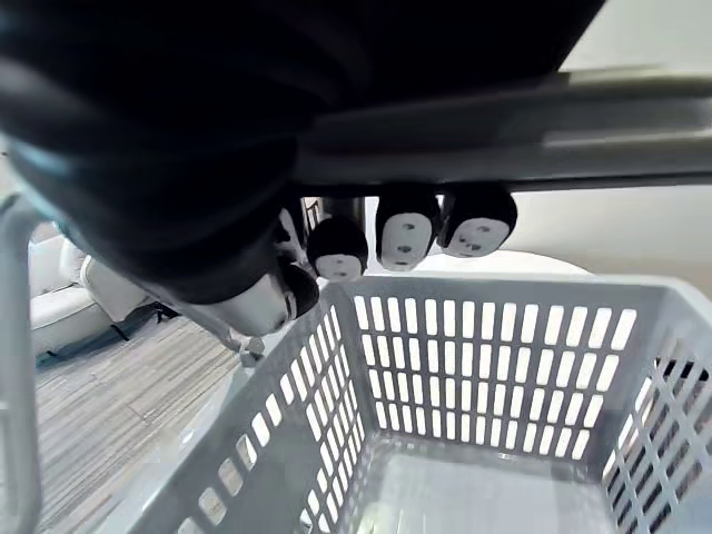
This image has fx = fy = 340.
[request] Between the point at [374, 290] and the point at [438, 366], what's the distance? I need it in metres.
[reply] 0.090
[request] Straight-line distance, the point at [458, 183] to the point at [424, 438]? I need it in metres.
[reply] 0.327
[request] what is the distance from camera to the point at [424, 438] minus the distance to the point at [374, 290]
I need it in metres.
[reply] 0.063
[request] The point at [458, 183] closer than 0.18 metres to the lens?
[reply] yes
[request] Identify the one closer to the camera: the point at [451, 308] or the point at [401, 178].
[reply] point at [401, 178]
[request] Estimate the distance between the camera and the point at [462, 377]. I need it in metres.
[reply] 0.293
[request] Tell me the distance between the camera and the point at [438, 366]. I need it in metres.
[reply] 0.295
